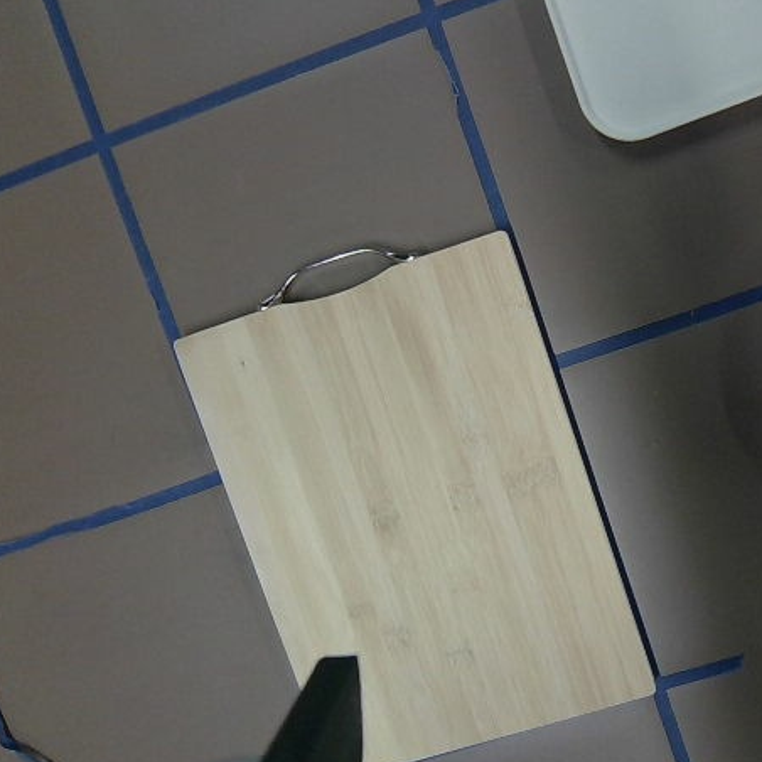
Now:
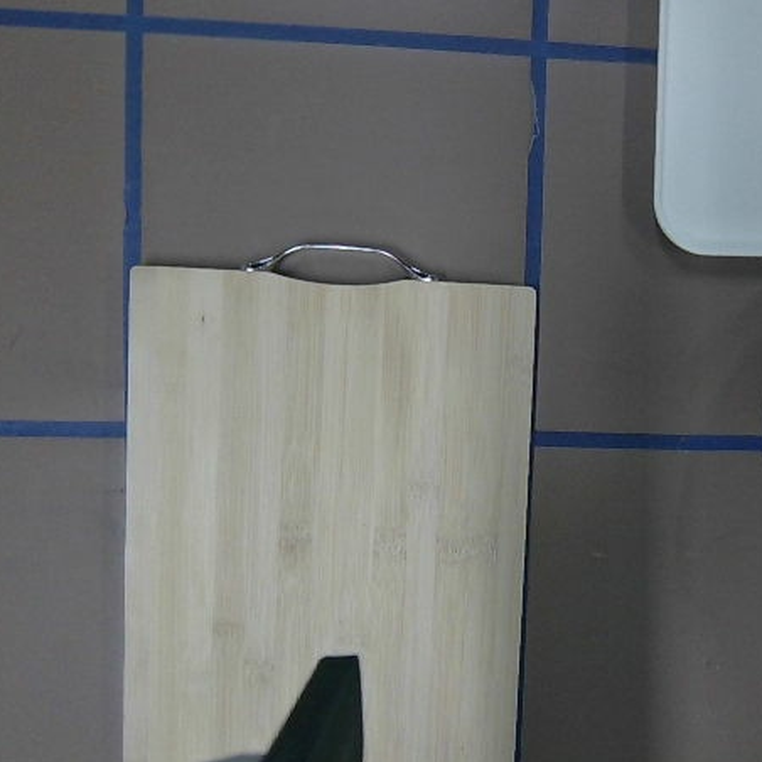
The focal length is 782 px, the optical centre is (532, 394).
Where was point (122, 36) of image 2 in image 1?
[96, 157]
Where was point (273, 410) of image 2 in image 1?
[327, 417]
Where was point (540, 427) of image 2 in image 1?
[557, 350]
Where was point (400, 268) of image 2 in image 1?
[384, 259]
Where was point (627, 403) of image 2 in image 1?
[628, 300]
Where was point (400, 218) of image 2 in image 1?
[369, 215]
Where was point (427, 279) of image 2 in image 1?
[410, 258]
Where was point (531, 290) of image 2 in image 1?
[501, 233]
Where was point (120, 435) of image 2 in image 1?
[218, 482]
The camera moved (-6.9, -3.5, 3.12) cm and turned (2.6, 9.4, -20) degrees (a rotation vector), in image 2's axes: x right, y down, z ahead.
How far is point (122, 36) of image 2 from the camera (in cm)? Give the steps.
In image 1: (96, 157)
Lens distortion: small
With the camera's turn undone = (96, 157) rotated by (-2.6, -9.4, 20) degrees = (39, 4)
Shift in x = 39 - 122 = -83 px
Pixels from centre = 39 - 532 = -493 px
Depth = (focal length · move right - pixels from centre · move ahead) / shift = (782 · (-6.9) - (-493) · 3.12) / (-83) = (-5395.8 - (-1538.16)) / (-83) = -3857.64 / (-83) = 46.5 cm
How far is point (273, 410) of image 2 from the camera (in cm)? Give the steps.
In image 1: (327, 417)
Lens distortion: small
With the camera's turn undone = (327, 417) rotated by (-2.6, -9.4, 20) degrees = (183, 355)
Shift in x = 183 - 273 = -90 px
Pixels from centre = 183 - 532 = -349 px
Depth = (focal length · move right - pixels from centre · move ahead) / shift = (782 · (-6.9) - (-349) · 3.12) / (-90) = (-5395.8 - (-1088.88)) / (-90) = -4306.92 / (-90) = 47.9 cm
